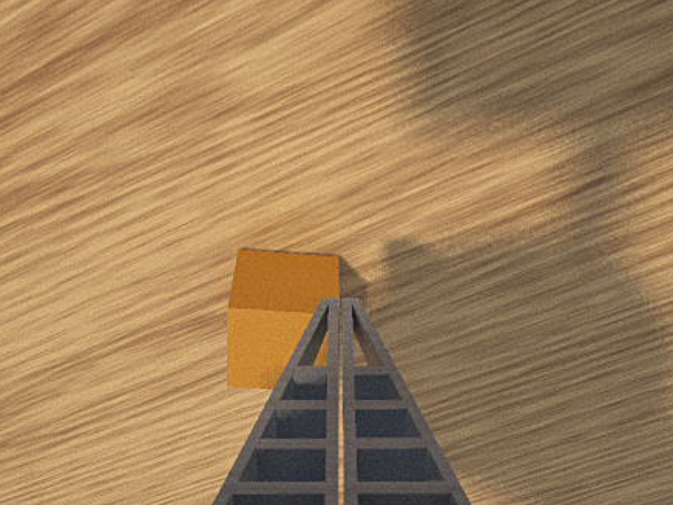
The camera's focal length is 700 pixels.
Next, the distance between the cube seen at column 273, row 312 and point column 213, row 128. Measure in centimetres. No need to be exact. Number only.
4
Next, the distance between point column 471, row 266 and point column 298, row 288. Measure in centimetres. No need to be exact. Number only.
5
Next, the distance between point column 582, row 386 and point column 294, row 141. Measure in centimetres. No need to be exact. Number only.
11
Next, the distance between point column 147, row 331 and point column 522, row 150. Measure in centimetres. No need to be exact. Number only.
11
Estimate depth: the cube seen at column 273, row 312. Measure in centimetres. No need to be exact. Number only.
15
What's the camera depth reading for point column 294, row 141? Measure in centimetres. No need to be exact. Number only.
15
